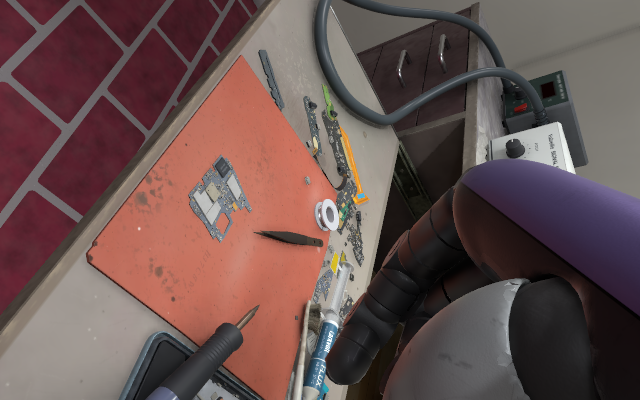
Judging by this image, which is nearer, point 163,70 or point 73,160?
point 73,160

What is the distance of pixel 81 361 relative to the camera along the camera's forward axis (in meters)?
0.274

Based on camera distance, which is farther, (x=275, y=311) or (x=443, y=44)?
(x=443, y=44)

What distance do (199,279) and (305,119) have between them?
0.259 metres

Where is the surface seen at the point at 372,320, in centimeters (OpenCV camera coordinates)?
(3.0, 7.0, 27.9)

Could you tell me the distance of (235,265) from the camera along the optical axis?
397 mm

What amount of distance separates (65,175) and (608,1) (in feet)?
5.555

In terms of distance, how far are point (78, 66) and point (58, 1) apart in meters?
0.155

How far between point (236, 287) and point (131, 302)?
0.099 meters

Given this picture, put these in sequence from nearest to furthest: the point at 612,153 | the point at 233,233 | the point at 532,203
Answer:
the point at 532,203, the point at 233,233, the point at 612,153

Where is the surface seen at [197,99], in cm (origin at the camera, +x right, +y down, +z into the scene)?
(-10.3, -8.5, 40.6)

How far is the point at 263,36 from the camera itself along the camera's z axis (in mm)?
518

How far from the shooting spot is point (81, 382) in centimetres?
27.1

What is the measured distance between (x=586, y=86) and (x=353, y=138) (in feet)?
3.907

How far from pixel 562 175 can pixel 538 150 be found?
573 mm

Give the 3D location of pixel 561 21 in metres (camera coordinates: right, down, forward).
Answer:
(0.827, -0.611, 1.651)

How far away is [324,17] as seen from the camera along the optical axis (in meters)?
0.622

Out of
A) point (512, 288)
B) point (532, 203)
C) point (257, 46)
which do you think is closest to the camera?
point (512, 288)

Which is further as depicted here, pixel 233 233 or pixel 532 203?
pixel 233 233

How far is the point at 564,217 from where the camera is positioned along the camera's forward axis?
0.133 m

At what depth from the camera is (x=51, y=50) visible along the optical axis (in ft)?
3.545

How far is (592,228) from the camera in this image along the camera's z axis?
4.81 inches

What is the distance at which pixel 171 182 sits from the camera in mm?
358
